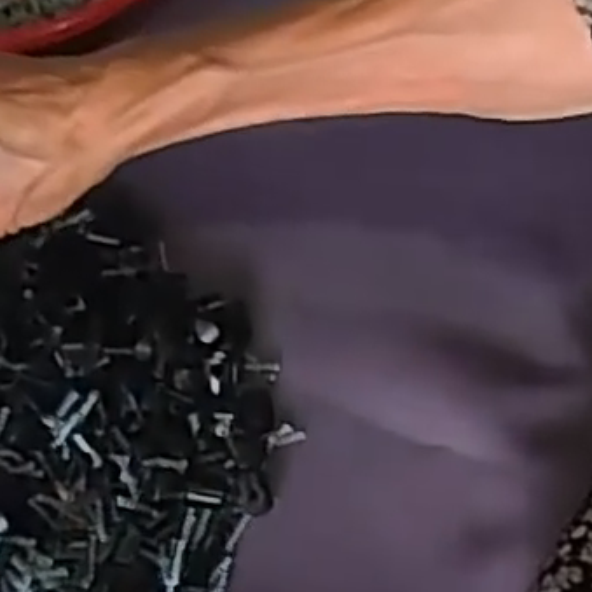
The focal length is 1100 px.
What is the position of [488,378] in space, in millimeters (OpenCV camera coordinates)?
(72, 31, 417)

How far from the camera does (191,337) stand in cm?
41.5

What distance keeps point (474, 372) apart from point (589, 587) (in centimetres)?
9.1

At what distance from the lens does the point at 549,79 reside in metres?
0.360

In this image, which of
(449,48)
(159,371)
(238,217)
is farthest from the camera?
(238,217)

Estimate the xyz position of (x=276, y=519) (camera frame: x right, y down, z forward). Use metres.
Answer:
(-0.007, 0.079, 0.393)

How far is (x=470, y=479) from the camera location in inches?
15.65

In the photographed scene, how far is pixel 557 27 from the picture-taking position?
0.346m

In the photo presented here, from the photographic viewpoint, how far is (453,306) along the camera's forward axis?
435mm

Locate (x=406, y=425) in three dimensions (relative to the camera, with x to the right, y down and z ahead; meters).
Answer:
(0.040, 0.048, 0.410)

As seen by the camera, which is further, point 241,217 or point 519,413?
point 241,217

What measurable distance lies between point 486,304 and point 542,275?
0.027 meters

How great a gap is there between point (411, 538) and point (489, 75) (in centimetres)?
16.0

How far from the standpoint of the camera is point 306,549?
1.271ft

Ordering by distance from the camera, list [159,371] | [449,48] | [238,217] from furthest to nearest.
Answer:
[238,217], [159,371], [449,48]

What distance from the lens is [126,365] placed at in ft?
1.309

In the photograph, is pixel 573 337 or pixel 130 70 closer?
pixel 130 70

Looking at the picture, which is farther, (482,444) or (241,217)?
(241,217)

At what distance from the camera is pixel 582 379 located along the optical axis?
0.422 m

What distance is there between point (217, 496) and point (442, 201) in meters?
0.158

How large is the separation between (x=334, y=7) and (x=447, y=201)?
4.87 inches

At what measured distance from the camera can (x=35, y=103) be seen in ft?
1.236

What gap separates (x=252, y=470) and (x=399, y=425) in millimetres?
58
